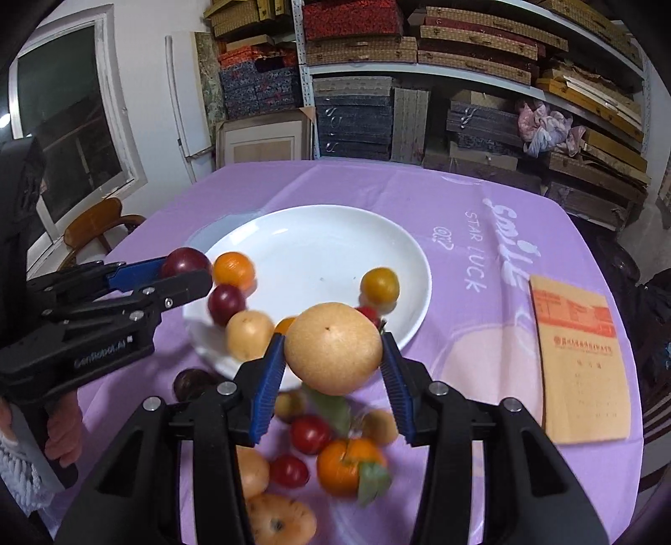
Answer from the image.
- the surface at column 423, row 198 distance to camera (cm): 42.6
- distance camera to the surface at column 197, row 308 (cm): 23.8
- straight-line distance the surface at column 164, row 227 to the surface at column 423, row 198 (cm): 51.4
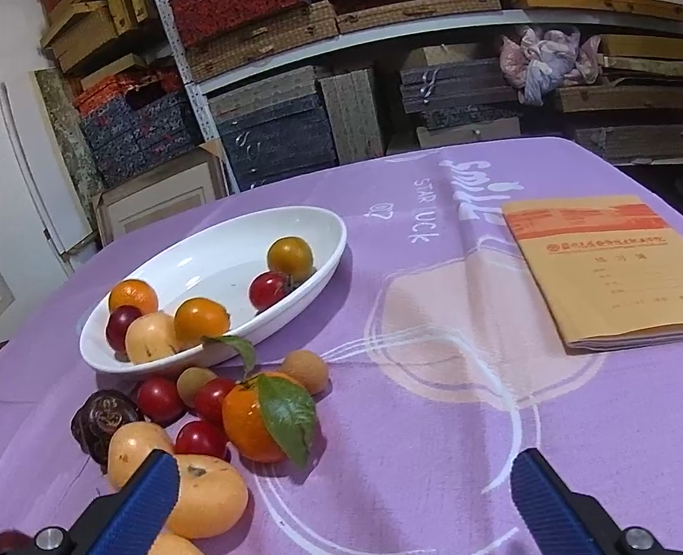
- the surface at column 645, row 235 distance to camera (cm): 27.0
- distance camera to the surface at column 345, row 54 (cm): 130.2
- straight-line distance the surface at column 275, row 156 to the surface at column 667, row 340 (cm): 139.1
